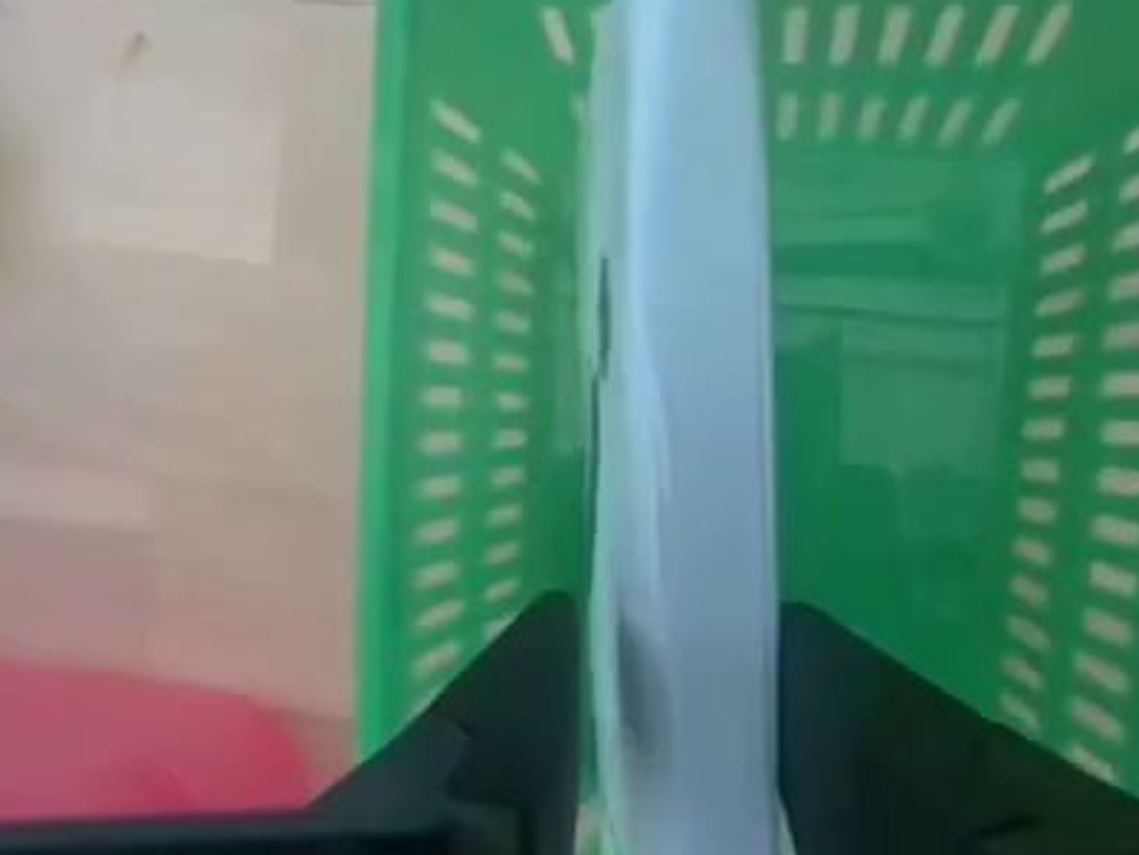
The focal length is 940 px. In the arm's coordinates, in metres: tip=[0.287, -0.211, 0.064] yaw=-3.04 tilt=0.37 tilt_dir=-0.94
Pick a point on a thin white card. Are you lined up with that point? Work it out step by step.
Thin white card: at (672, 414)
Going straight down, the gripper lands at: (704, 652)
Error right in the picture ≈ -0.002 m
Error up in the picture ≈ 0.027 m
Picture right, in the arm's axes = (cos(yaw), sin(yaw)) = (cos(-3.04), sin(-3.04)) = (-0.995, -0.101)
Picture up, in the arm's axes = (-sin(yaw), cos(yaw)) = (0.101, -0.995)
Move = error right × picture right + error up × picture up = -0.002 × (-0.995, -0.101) + 0.027 × (0.101, -0.995) = (0.005, -0.027) m
Target = tip + move = (0.287, -0.211) + (0.005, -0.027) = (0.292, -0.238) m
Length of the move = √(0.005² + (-0.027)²) = 0.027 m
Lined up (within 0.02 m)? 0.027 ≥ 0.02, so no
